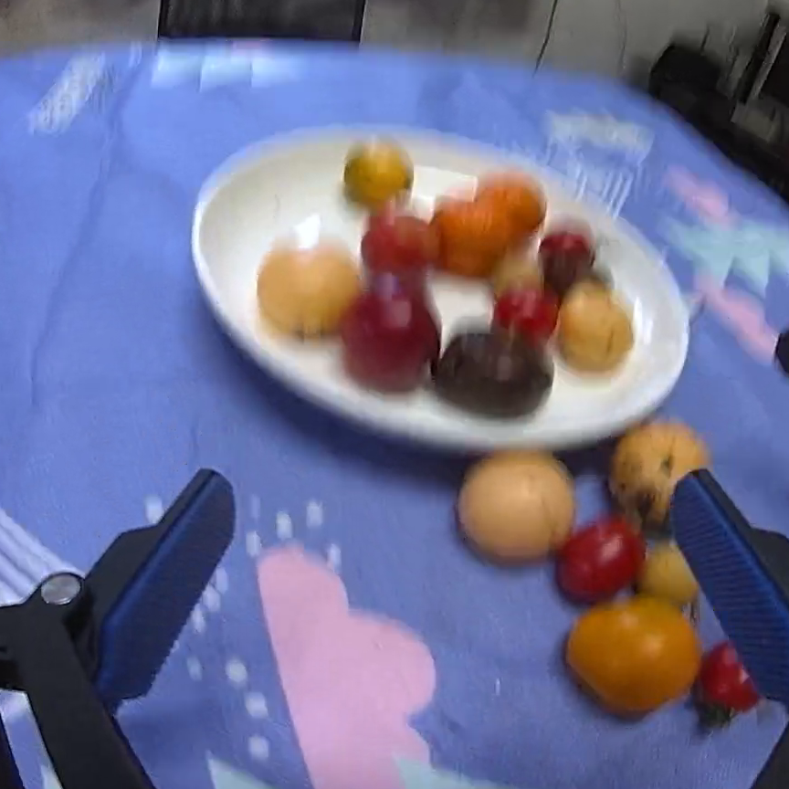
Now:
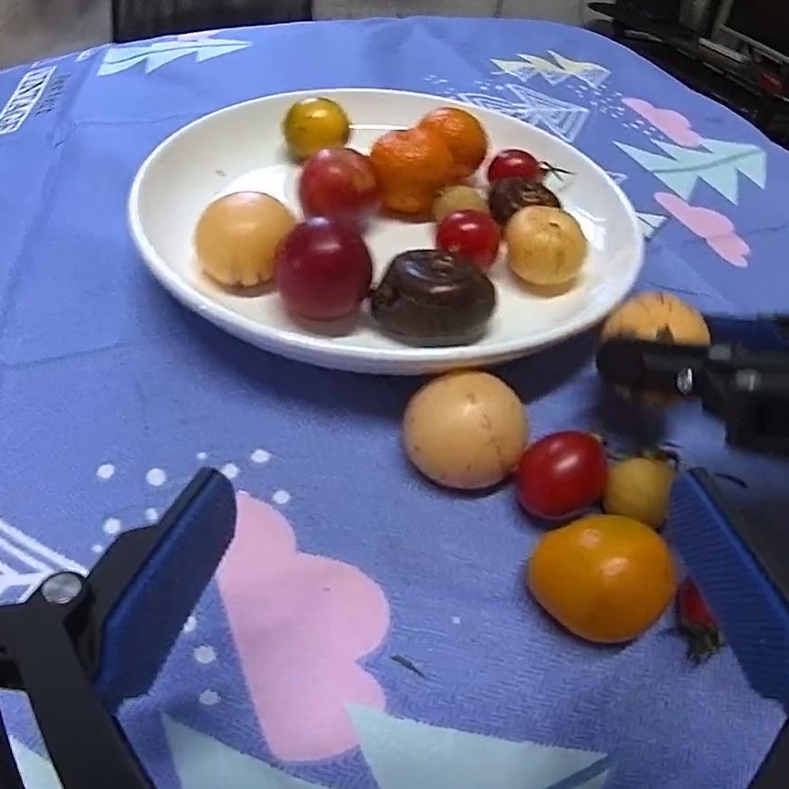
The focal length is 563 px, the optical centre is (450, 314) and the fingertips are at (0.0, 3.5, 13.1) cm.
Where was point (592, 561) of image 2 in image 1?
[627, 638]
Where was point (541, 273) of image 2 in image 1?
[592, 355]
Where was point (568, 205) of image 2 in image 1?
[618, 287]
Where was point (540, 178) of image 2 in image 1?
[593, 255]
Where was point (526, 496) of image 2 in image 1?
[570, 577]
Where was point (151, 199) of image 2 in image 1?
[212, 230]
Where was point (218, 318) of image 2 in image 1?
[277, 367]
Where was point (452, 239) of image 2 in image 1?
[511, 316]
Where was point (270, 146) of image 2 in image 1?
[329, 184]
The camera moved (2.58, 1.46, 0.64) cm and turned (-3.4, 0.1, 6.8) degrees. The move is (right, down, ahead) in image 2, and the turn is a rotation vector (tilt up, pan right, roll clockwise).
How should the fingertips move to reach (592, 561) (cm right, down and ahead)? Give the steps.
In image 1: (627, 638)
Lens distortion: too large to triangulate
Depth: about 13.7 cm
Right of the camera: about 3.8 cm
Down from the camera: about 6.6 cm
Offset = (right, down, depth) - fingertips = (3.8, 6.6, 13.7) - (0.0, 3.5, 13.1) = (3.8, 3.1, 0.6) cm
Is that point where the fingertips would close? no
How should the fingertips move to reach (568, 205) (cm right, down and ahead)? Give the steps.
In image 1: (618, 287)
Lens distortion: small
Corrected for the turn = (618, 287) rotated by (3.4, -0.1, -6.8) degrees = (611, 234)
Parallax in x = 611 - 568 = 43 px
Pixels from centre = 611 - 450 = 161 px
Depth = (focal length * move right - pixels from centre * move ahead) / parallax = (563 * 2.58 - 161 * 0.64) / 43 = (1452.54 - 103.04) / 43 = 1349.5 / 43 = 31.4 cm
Right of the camera: about 6.8 cm
Down from the camera: about -6.2 cm
Offset = (right, down, depth) - fingertips = (6.8, -6.2, 31.4) - (0.0, 3.5, 13.1) = (6.8, -9.7, 18.3) cm
Is that point where the fingertips would close? no
